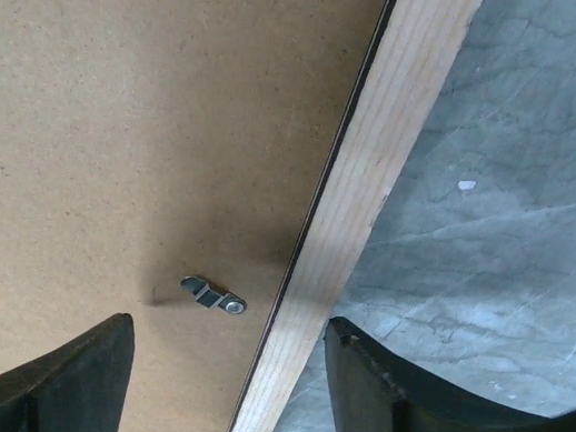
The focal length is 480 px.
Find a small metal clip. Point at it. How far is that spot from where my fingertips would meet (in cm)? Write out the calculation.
Where the fingertips would meet: pixel (229, 325), depth ≈ 14.9 cm
Small metal clip: pixel (210, 294), depth ≈ 15.0 cm
Ahead = object depth - fingertip depth = 15.0 - 14.9 = 0.1 cm
Right of the fingertips ≈ -0.6 cm
Down from the fingertips ≈ -0.9 cm
Total distance = √(ahead² + right² + down²) = √(0.1² + (-0.6)² + (-0.9)²) = 1.1 cm
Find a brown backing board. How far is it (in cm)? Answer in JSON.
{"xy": [40, 156], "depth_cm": 13.0}
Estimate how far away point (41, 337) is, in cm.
18.1
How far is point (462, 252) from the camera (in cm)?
14.2
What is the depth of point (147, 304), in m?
0.16
